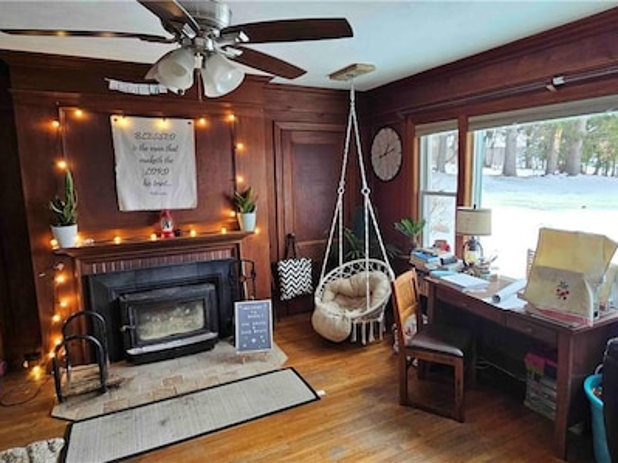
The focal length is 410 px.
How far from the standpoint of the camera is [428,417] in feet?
8.48

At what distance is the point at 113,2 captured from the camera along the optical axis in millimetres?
2158

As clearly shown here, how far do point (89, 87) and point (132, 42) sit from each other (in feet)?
2.47

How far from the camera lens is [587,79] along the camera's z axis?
2394 millimetres

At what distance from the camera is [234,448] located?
7.95ft

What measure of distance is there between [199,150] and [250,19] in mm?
1671

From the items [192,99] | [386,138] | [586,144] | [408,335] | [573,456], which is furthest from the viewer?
[386,138]

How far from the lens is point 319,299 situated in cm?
387

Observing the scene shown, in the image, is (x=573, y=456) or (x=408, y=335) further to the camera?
(x=408, y=335)

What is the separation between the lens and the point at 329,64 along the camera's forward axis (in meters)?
3.37

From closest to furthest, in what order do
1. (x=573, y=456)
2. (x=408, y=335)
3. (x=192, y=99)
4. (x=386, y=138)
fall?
(x=573, y=456) → (x=408, y=335) → (x=192, y=99) → (x=386, y=138)

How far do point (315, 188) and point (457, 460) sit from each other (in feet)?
9.89

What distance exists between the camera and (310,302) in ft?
15.3

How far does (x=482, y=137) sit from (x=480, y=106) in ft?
0.94

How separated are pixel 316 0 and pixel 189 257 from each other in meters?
2.46

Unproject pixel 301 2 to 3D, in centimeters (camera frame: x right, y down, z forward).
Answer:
(-3, -117, 210)

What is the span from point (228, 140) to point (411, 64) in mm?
1777

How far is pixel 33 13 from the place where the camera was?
7.63 ft

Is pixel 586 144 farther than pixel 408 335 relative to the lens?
No

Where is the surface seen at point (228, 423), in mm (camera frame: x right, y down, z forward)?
(-499, 1221, 2660)

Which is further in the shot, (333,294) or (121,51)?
(333,294)

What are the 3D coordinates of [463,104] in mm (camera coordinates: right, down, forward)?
(1308, -1066, 3323)

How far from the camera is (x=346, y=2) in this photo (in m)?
2.10
